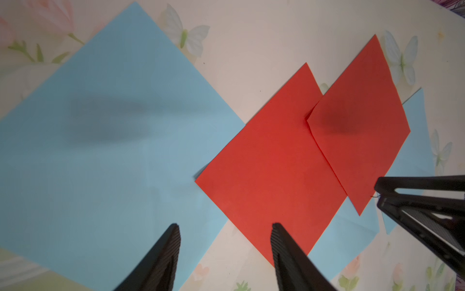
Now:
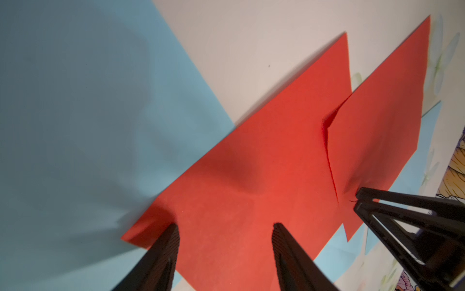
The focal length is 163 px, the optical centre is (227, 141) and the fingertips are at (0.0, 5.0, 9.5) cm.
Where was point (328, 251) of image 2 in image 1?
[338, 221]
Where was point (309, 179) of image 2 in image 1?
[304, 157]
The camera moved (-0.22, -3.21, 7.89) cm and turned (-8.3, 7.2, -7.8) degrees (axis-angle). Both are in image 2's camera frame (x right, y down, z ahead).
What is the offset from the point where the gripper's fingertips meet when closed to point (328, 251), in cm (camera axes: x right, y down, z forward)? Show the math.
Same point in image 1: (338, 221)
Lens distortion: small
Without the rotation = (338, 221) rotated by (8.3, -7.2, 7.8) degrees = (296, 200)
Shift in y = 200 - 251 = -51 px
Pixels from centre = 200 - 141 = 59 px
Depth = (focal length · move down - pixels from centre · move ahead) / shift = (163 · (-3.21) - 59 · 7.89) / (-51) = (-523.23 - 465.51) / (-51) = -988.74 / (-51) = 19.4 cm
Right of the camera ≈ 12.0 cm
Down from the camera ≈ 12.3 cm
Offset = (right, down, depth) - fingertips = (12.0, 12.3, 19.4) - (0.0, 5.0, 9.5) = (12.0, 7.3, 9.9) cm
If I closed now, would that point be between the fingertips? no
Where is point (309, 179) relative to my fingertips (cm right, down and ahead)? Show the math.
Same point in image 1: (304, 157)
Lens distortion: small
Without the rotation = (304, 157) rotated by (8.3, -7.2, 7.8) degrees = (279, 142)
Shift in y = 142 - 179 = -37 px
Pixels from centre = 142 - 141 = 1 px
Depth = (focal length · move down - pixels from centre · move ahead) / shift = (163 · (-3.21) - 1 · 7.89) / (-37) = (-523.23 - 7.89) / (-37) = -531.12 / (-37) = 14.4 cm
Right of the camera ≈ 7.3 cm
Down from the camera ≈ 3.2 cm
Offset = (right, down, depth) - fingertips = (7.3, 3.2, 14.4) - (0.0, 5.0, 9.5) = (7.3, -1.8, 4.9) cm
If I closed now, would that point be between the fingertips? no
